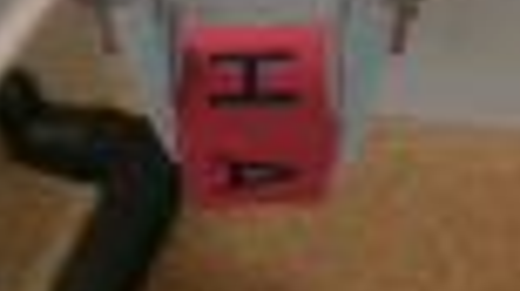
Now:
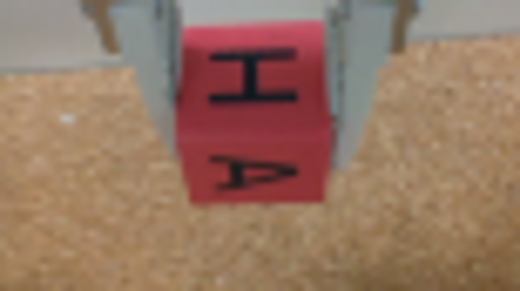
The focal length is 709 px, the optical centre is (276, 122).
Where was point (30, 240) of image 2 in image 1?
[262, 239]
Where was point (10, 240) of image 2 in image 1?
[248, 235]
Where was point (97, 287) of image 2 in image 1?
[307, 285]
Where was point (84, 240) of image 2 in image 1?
[299, 248]
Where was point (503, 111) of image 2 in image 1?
out of view
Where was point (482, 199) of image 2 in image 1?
out of view
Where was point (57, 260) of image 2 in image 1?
[280, 258]
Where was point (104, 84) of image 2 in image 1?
hidden
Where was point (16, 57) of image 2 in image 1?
hidden
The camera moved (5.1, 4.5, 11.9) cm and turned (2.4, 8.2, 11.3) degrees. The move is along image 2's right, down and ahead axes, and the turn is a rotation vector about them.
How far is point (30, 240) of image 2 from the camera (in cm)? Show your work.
Match in image 1: (262, 239)
Lens distortion: small
Without the rotation = (262, 239) rotated by (-2.4, -8.2, -11.3) degrees = (186, 282)
Disparity in x = 186 − 30 = 156 px
Pixels from centre = 186 − 276 = -90 px
Depth = (focal length × move right − pixels from centre × move ahead) / disparity = (709 × 5.1 − (-90) × 11.9) / 156 = (3615.9 − (-1071)) / 156 = 4686.9 / 156 = 30.0 cm
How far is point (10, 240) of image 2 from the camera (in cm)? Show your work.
Match in image 1: (248, 235)
Lens distortion: small
Without the rotation = (248, 235) rotated by (-2.4, -8.2, -11.3) degrees = (171, 281)
Disparity in x = 171 − 10 = 161 px
Pixels from centre = 171 − 276 = -105 px
Depth = (focal length × move right − pixels from centre × move ahead) / disparity = (709 × 5.1 − (-105) × 11.9) / 161 = (3615.9 − (-1249.5)) / 161 = 4865.4 / 161 = 30.2 cm
